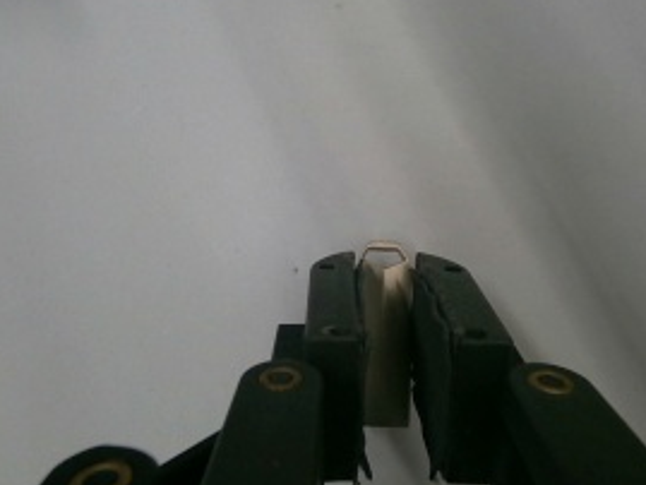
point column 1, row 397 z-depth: 4.8 in
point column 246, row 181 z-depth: 5.2 in
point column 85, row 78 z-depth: 5.7 in
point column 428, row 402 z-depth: 3.2 in
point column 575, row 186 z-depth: 4.9 in
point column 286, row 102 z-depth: 5.4 in
